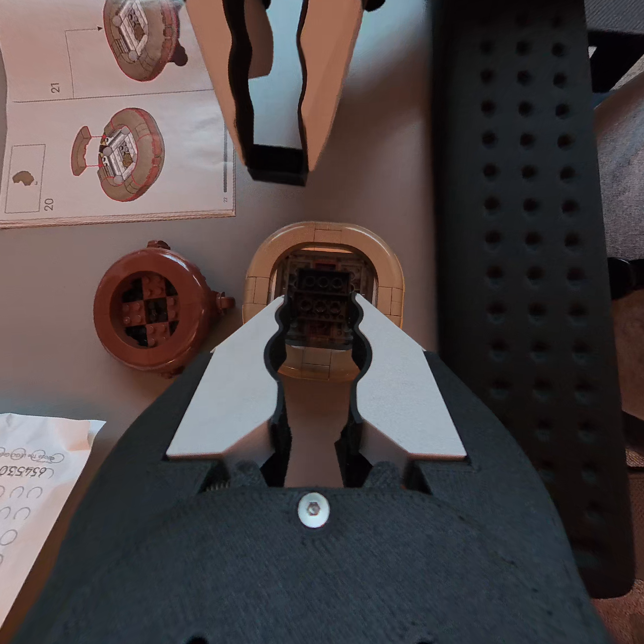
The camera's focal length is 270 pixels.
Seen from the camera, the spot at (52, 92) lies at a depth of 20.9cm.
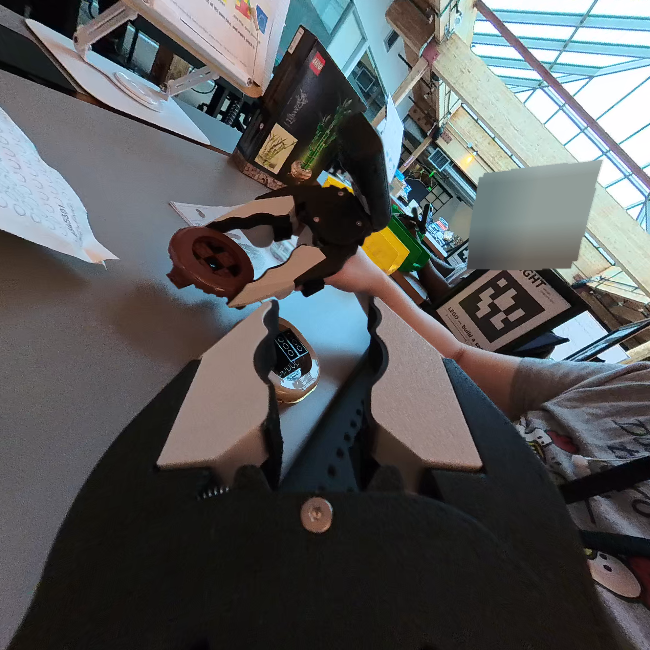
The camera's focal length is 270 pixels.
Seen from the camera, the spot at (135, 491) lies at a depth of 5.8cm.
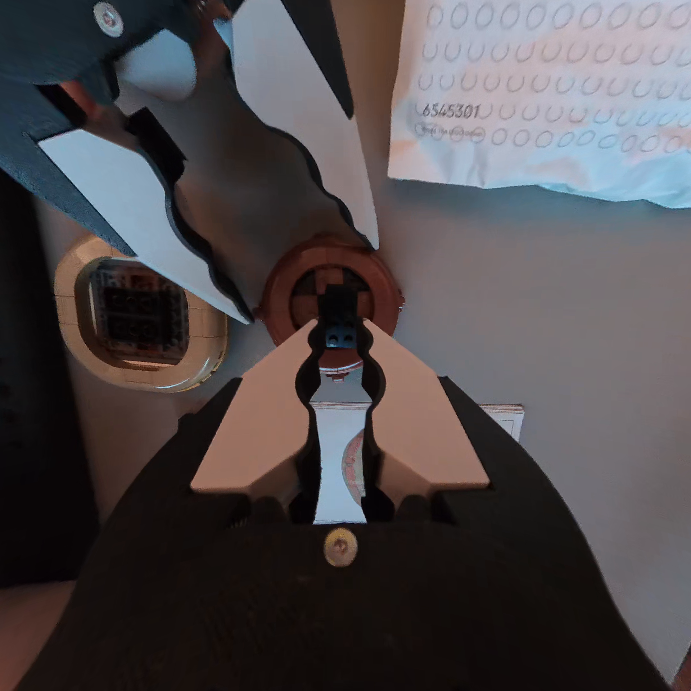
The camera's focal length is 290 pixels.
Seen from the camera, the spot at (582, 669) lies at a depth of 3.8cm.
